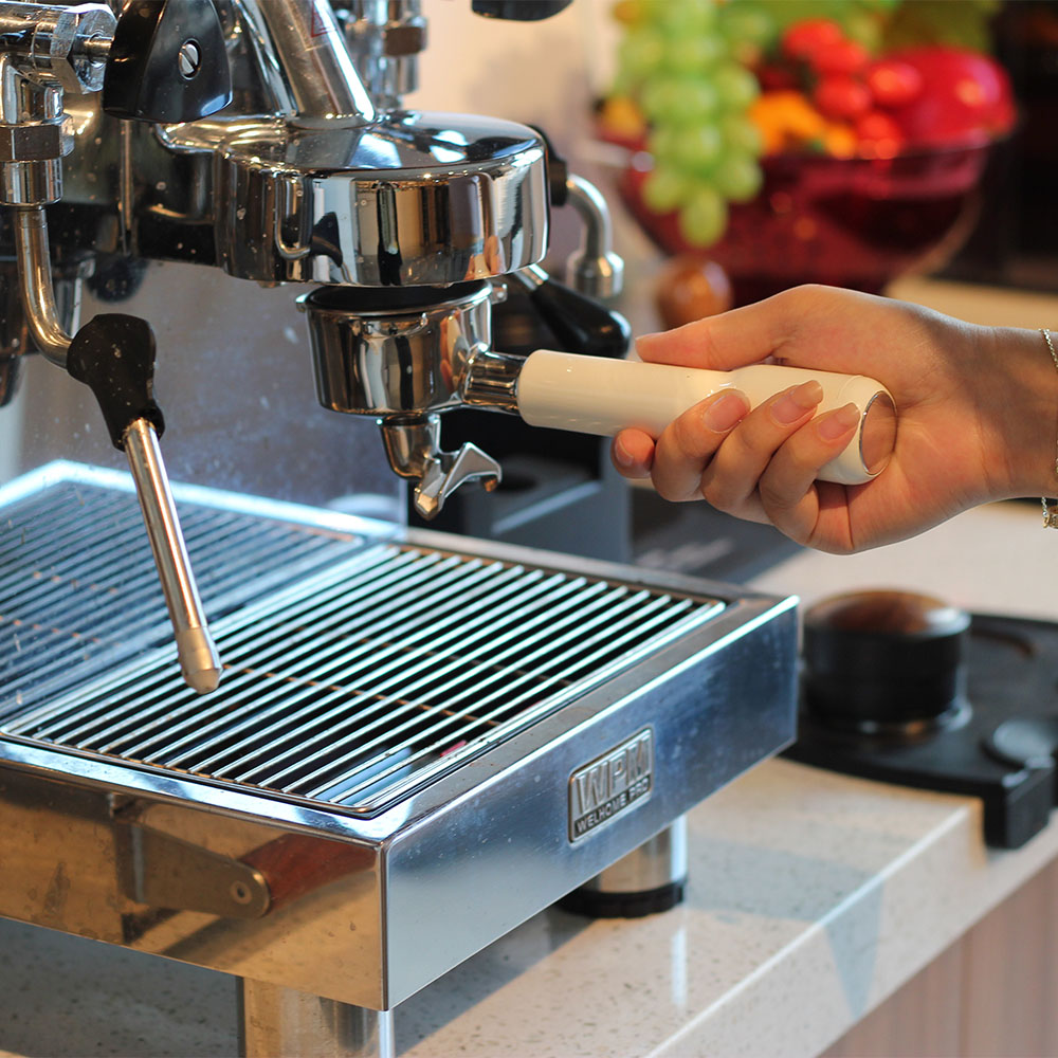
- Based on this photo, what's the distance between the steam wand seen at (130, 432) and the chrome portafilter basket seen at (405, 371)?
a. 4.5 in
b. 6.7 in
- a
- distance camera the cylindrical machine foot seen at (637, 879)
a. 74.6 in
b. 43.6 in
- b
- What's nearer the camera in this picture, the red fruit bowl seen at (833, 218) or the machine logo badge seen at (610, 784)?
a. the machine logo badge
b. the red fruit bowl
- a
- I need to know which of the point at (970, 555) and the chrome portafilter basket seen at (405, 371) is farther from the camera.
a. the point at (970, 555)
b. the chrome portafilter basket seen at (405, 371)
- a
